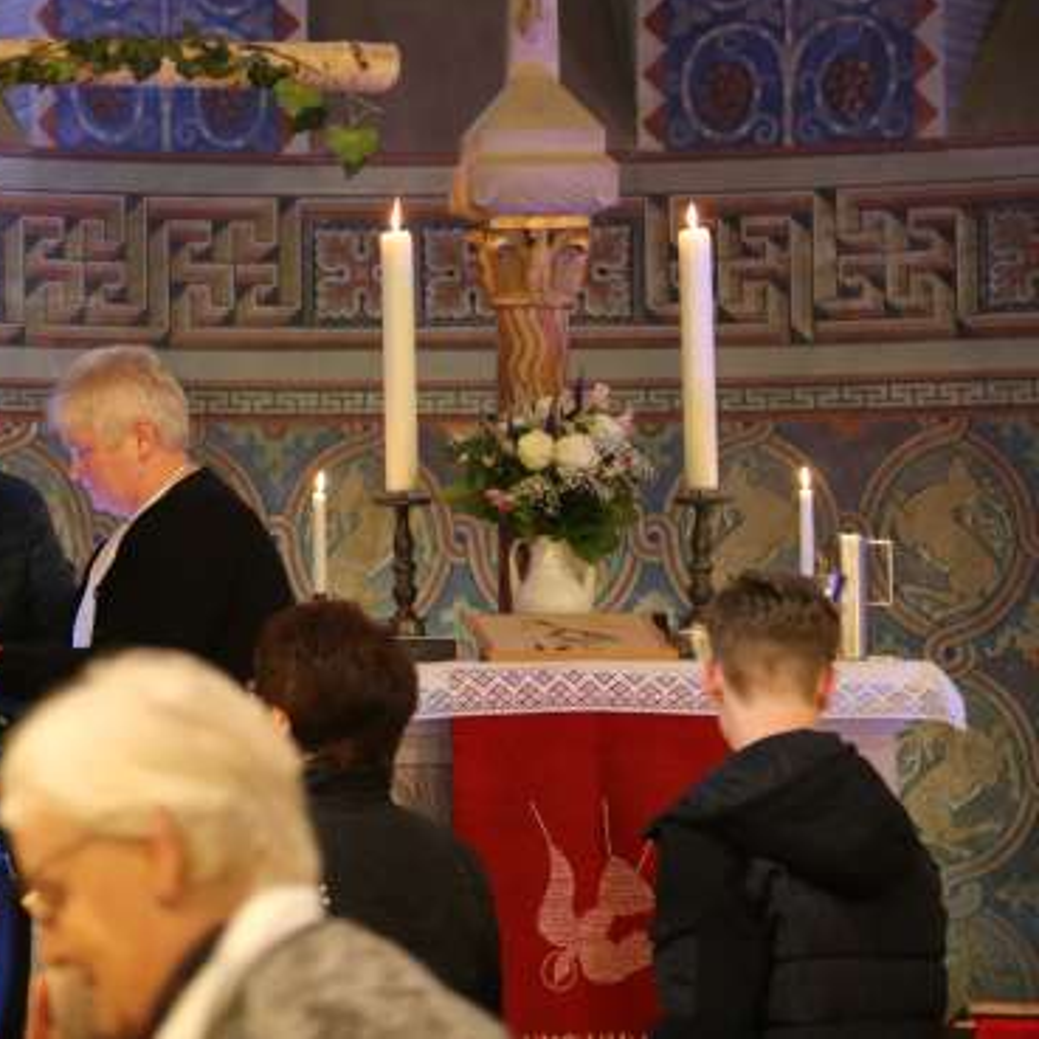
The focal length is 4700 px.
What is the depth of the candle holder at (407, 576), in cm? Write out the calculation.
Edge pixels: (397, 493), (427, 661)
Real span ≈ 32.6 cm
Span in the image = √((427 - 397)² + (661 - 493)²) = 171 px
Distance from the camera = focal length × real span / span in the image = 4700 × 32.6 / 171 = 896.0 cm
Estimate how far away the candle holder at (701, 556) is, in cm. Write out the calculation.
Edge pixels: (686, 489), (696, 622)
Real span ≈ 25.3 cm
Span in the image = √((696 - 686)² + (622 - 489)²) = 133 px
Distance from the camera = focal length × real span / span in the image = 4700 × 25.3 / 133 = 894.1 cm
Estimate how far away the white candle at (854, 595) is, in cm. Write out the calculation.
Edge pixels: (851, 531), (853, 660)
Real span ≈ 23.8 cm
Span in the image = √((853 - 851)² + (660 - 531)²) = 129 px
Distance from the camera = focal length × real span / span in the image = 4700 × 23.8 / 129 = 867.1 cm
